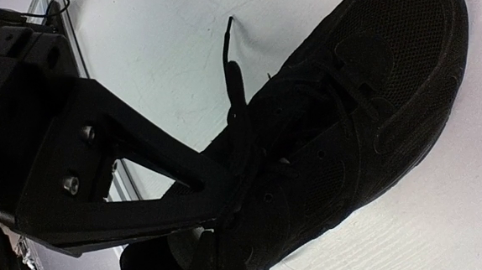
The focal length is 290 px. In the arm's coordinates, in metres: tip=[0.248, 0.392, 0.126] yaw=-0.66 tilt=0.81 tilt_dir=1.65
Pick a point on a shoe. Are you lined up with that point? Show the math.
Shoe: at (354, 108)
Spot straight below the gripper: (264, 216)
Offset right in the image: about 0.036 m
Offset up in the image: about 0.047 m
Image right, in the arm's axes = (cos(yaw), sin(yaw)) = (cos(-0.66), sin(-0.66)) = (0.790, -0.613)
Image up, in the arm's axes = (-sin(yaw), cos(yaw)) = (0.613, 0.790)
Move = offset right * image right + offset up * image up = 0.036 * (0.790, -0.613) + 0.047 * (0.613, 0.790) = (0.057, 0.015) m
Goal = tip + move = (0.248, 0.392) + (0.057, 0.015) = (0.305, 0.407) m
Distance to move = sqrt(0.057^2 + 0.015^2) = 0.059 m
Lined up (within 0.02 m)? 0.059 >= 0.02, so no
